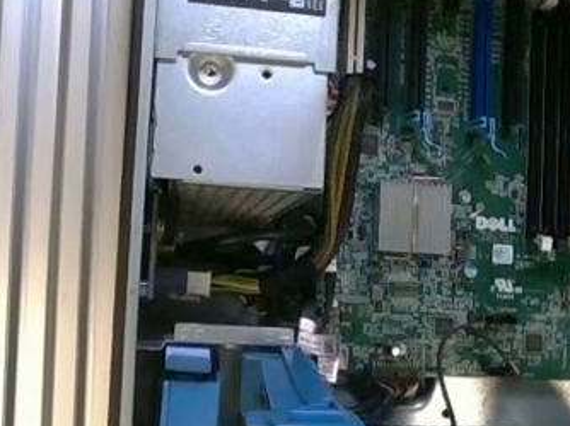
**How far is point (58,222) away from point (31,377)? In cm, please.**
9.0

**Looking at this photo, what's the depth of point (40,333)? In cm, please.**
37.5

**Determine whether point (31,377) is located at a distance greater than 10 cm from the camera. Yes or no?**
yes

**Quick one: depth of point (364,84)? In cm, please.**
32.2

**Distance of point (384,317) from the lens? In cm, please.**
39.0

